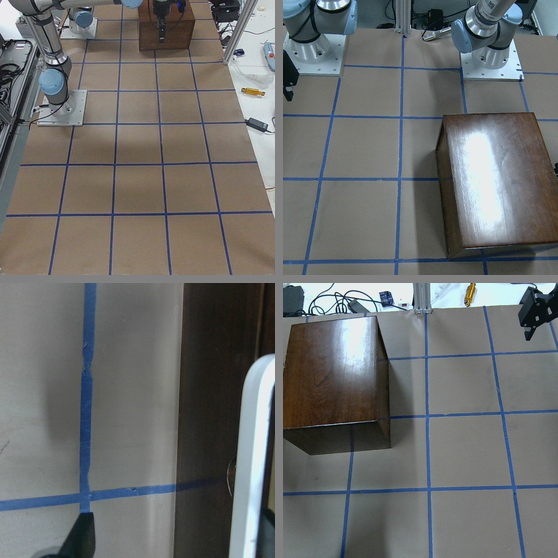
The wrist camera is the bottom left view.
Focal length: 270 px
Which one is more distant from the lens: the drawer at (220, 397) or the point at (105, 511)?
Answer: point at (105, 511)
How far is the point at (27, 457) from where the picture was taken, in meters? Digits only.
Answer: 0.253
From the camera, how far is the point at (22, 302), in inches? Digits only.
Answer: 8.9
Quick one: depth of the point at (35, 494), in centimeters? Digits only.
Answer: 26.1
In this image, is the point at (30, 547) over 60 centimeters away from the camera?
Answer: No
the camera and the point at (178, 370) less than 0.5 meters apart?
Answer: Yes
